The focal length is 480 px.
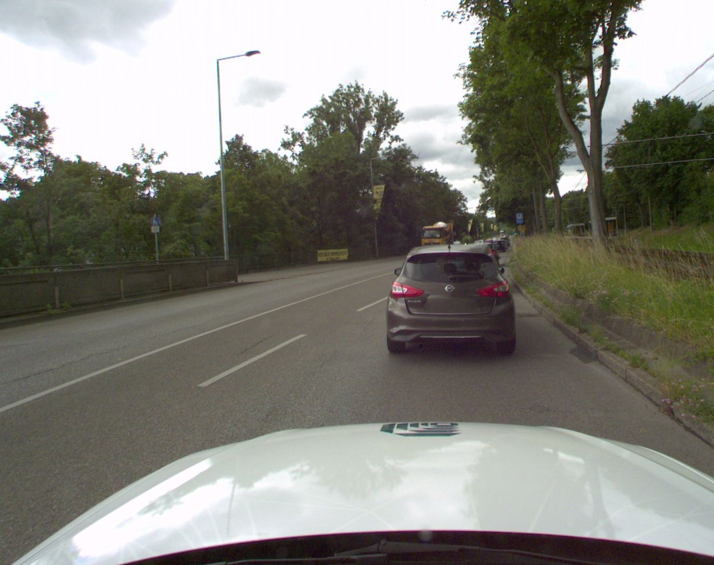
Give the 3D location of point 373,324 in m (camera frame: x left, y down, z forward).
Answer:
(-0.36, 0.78, 9.24)

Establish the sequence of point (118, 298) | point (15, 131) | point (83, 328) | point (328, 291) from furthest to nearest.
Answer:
point (15, 131) → point (328, 291) → point (118, 298) → point (83, 328)

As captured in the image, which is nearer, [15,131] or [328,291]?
[328,291]

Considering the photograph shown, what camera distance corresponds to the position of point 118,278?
46.9 ft

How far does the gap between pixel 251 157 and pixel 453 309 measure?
3669 cm

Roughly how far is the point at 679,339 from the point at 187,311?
1069cm

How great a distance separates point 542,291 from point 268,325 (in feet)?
22.5

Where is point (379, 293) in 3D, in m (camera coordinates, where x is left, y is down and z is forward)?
(-0.75, 0.30, 15.18)

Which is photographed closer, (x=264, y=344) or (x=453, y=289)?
(x=453, y=289)

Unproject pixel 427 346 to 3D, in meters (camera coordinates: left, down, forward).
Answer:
(-0.95, 0.82, 6.25)

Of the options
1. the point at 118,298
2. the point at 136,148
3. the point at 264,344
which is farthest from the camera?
the point at 136,148

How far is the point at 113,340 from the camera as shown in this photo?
871 centimetres

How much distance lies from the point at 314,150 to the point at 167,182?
892 inches

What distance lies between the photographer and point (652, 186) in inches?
1620

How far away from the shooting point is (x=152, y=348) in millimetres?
7808

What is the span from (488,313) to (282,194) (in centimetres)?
3266

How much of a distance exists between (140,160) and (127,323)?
24.5 metres

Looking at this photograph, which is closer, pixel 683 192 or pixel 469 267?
pixel 469 267

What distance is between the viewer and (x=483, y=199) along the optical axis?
67.0 m

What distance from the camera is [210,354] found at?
281 inches

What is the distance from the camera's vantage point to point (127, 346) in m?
8.17

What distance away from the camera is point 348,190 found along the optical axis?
4611 cm

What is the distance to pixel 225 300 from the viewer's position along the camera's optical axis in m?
14.6
